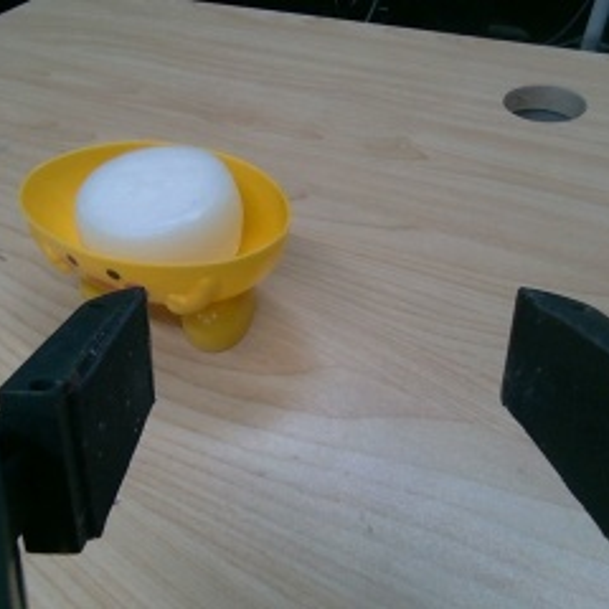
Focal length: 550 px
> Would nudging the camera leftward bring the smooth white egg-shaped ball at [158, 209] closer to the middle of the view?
yes
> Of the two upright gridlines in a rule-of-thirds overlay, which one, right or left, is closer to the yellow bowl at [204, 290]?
left
